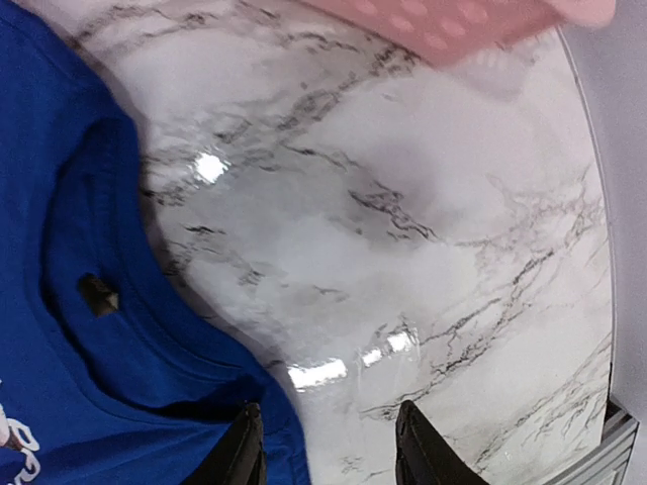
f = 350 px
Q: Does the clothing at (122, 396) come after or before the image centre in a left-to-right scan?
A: before
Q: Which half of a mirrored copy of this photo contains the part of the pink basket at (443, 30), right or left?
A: left
